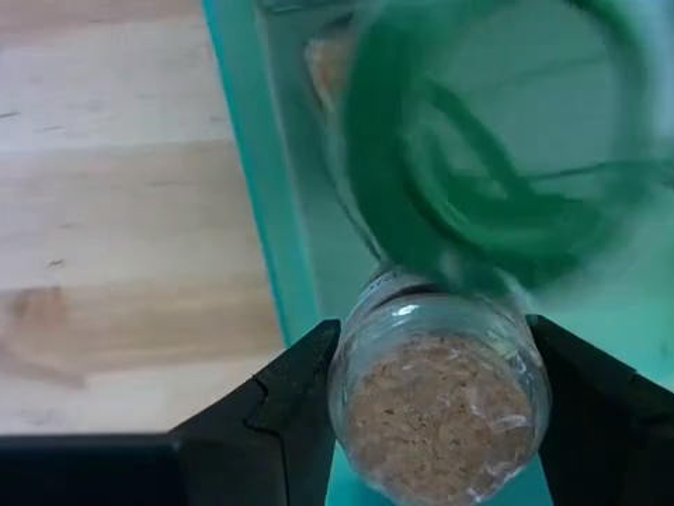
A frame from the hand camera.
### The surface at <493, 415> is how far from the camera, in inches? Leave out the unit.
2.7

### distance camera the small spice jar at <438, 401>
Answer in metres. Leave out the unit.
0.070

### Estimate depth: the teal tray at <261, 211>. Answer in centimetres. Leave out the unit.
15.4

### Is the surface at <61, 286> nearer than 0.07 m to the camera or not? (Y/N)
N.

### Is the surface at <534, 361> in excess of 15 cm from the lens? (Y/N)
N.

